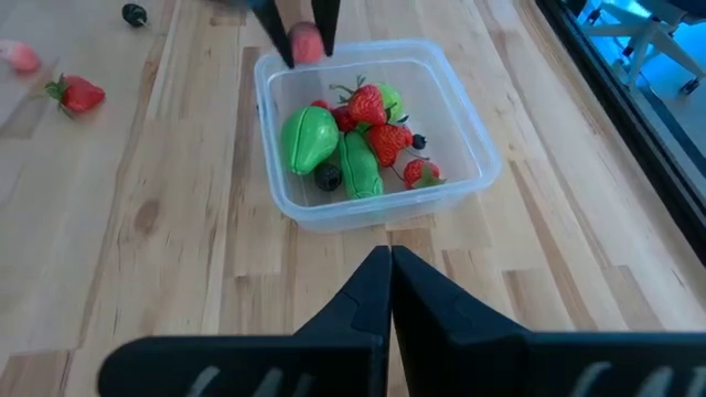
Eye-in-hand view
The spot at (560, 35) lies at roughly 48.5 centimetres from the camera.
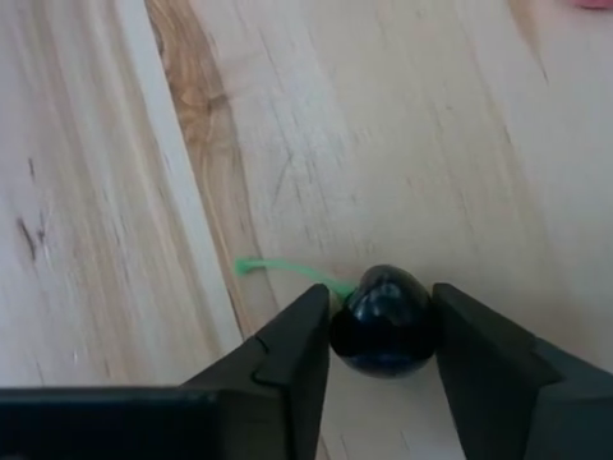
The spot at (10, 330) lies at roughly 12.6 centimetres from the camera.
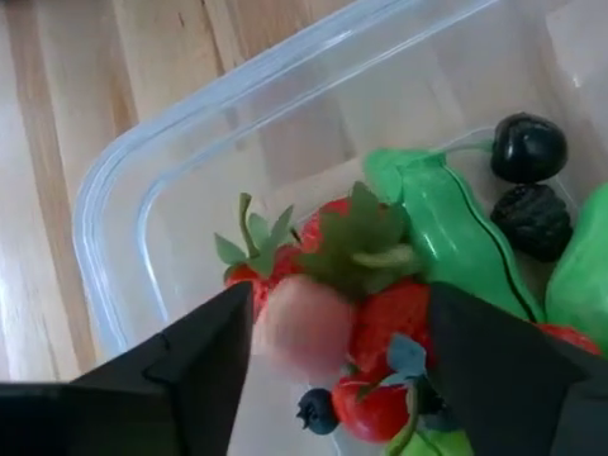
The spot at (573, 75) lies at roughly 15.6 centimetres from the camera.
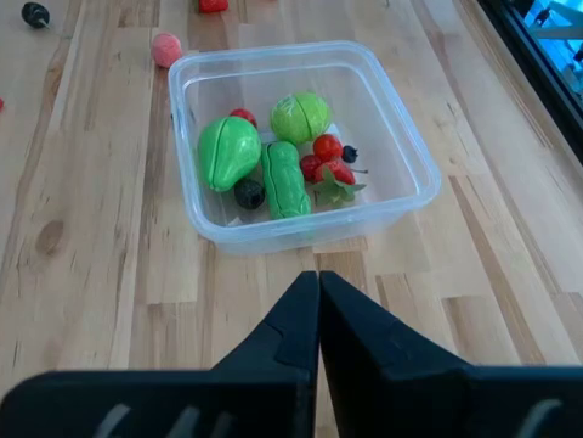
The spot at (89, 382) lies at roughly 3.4 centimetres from the camera.
